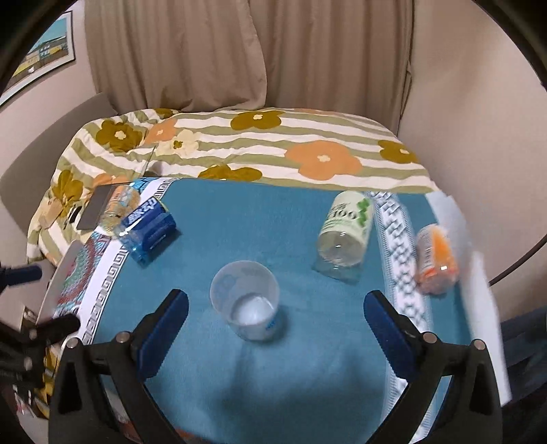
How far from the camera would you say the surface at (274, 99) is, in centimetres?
Roughly 118.1 cm from the viewpoint.
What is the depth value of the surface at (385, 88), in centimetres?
100.4 cm from the camera.
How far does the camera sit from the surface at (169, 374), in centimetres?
It's 17.9 cm away.
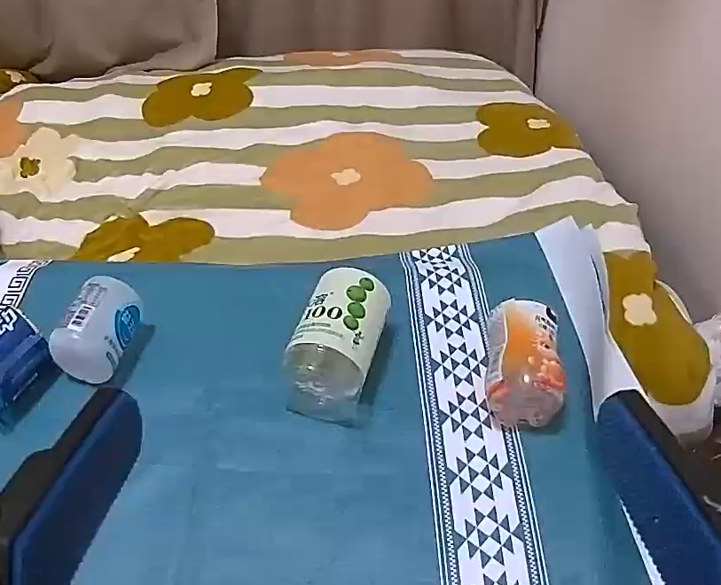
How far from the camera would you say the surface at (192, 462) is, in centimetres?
Roughly 37.8 cm from the viewpoint.
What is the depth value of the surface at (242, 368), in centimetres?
44.0 cm from the camera.
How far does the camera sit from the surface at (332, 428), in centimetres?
It's 40.1 cm away.
